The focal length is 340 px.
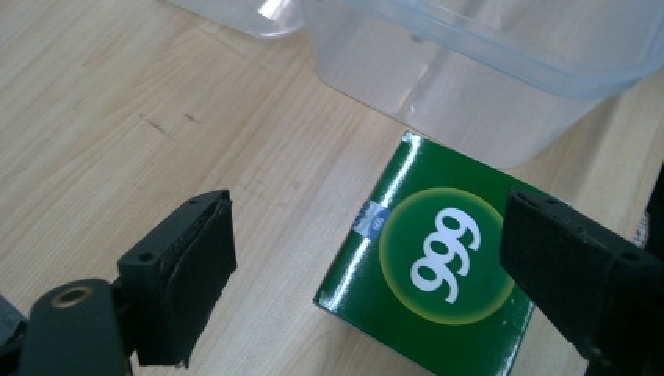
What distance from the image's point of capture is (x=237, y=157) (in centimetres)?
24.7

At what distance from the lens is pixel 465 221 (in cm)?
13.9

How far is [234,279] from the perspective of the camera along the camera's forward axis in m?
0.218

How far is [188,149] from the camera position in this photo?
25.3 cm

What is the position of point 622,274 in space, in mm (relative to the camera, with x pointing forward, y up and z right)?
(61, -16, 53)

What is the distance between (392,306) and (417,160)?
0.206 ft

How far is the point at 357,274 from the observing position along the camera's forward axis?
5.32 inches

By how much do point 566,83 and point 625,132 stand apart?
0.466 ft

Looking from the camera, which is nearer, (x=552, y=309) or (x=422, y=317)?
(x=552, y=309)

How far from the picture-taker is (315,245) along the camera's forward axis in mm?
221

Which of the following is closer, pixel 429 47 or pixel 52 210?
pixel 429 47

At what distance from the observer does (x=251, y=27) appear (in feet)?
0.926

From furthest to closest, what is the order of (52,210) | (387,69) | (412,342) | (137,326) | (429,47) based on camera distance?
(52,210) > (387,69) > (429,47) > (412,342) > (137,326)

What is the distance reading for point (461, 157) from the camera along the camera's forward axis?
0.150 m

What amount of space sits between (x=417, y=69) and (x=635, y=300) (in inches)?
6.25

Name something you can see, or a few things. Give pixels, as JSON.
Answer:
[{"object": "clear plastic organiser box", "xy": [470, 86]}]

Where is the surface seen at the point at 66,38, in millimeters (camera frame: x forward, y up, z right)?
(301, 134, -237)

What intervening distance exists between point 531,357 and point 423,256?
0.115 metres
